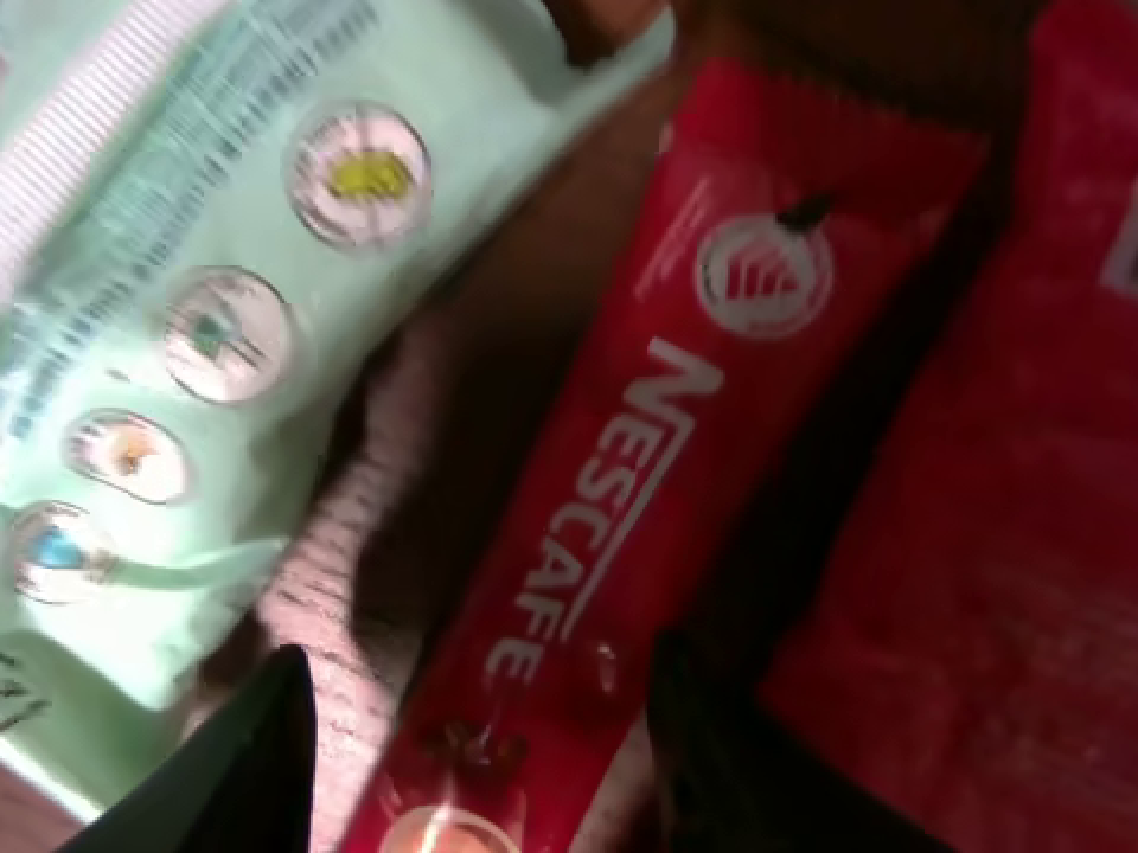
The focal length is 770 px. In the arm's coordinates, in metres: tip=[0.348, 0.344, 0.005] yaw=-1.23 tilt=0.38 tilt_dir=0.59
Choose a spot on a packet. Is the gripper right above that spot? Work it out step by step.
Packet: pixel (788, 223)
Going straight down, the gripper lands at: (462, 701)
Error right in the picture ≈ 0.037 m
Error up in the picture ≈ 0.059 m
Picture right, in the arm's axes = (cos(yaw), sin(yaw)) = (cos(-1.23), sin(-1.23)) = (0.334, -0.942)
Picture up, in the arm's axes = (-sin(yaw), cos(yaw)) = (0.942, 0.334)
Move = error right · picture right + error up · picture up = 0.037 · (0.334, -0.942) + 0.059 · (0.942, 0.334) = (0.068, -0.015) m
Goal = tip + move = (0.348, 0.344) + (0.068, -0.015) = (0.416, 0.329) m
Distance to move = √(0.068² + (-0.015)²) = 0.070 m
Lined up (within 0.02 m)? 0.070 ≥ 0.02, so no
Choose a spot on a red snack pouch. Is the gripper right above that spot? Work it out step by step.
Red snack pouch: pixel (1004, 662)
Going straight down, the gripper lands at: (462, 701)
Error right in the picture ≈ 0.056 m
Error up in the picture ≈ 0.012 m
Picture right, in the arm's axes = (cos(yaw), sin(yaw)) = (cos(-1.23), sin(-1.23)) = (0.334, -0.942)
Picture up, in the arm's axes = (-sin(yaw), cos(yaw)) = (0.942, 0.334)
Move = error right · picture right + error up · picture up = 0.056 · (0.334, -0.942) + 0.012 · (0.942, 0.334) = (0.030, -0.049) m
Goal = tip + move = (0.348, 0.344) + (0.030, -0.049) = (0.378, 0.295) m
Distance to move = √(0.030² + (-0.049)²) = 0.057 m
Lined up (within 0.02 m)? 0.057 ≥ 0.02, so no
